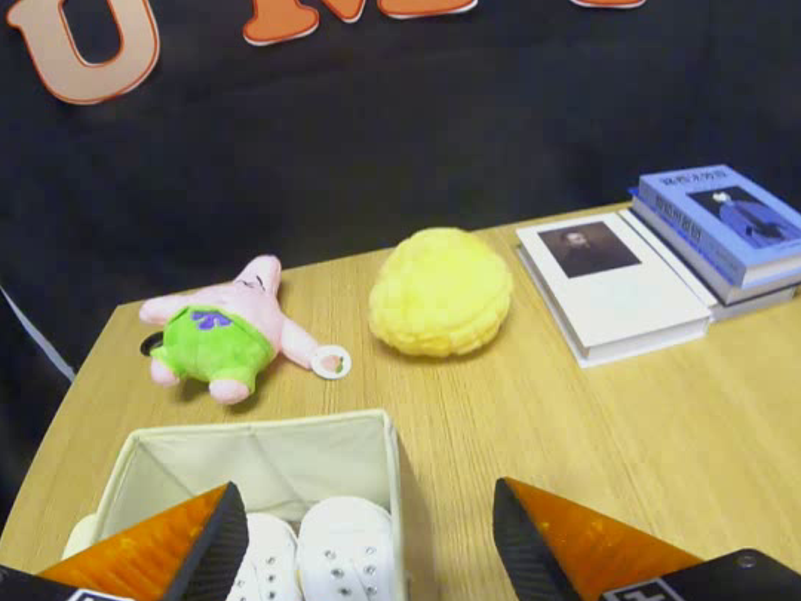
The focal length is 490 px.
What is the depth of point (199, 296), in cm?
53.9
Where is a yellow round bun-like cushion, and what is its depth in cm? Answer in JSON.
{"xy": [442, 290], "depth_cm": 48.1}
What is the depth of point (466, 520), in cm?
35.5
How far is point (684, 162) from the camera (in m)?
0.746
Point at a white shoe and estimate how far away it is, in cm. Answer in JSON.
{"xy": [270, 594], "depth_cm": 26.1}
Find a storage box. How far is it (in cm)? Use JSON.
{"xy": [303, 460], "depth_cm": 32.6}
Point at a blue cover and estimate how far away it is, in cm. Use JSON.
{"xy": [745, 230], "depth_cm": 44.0}
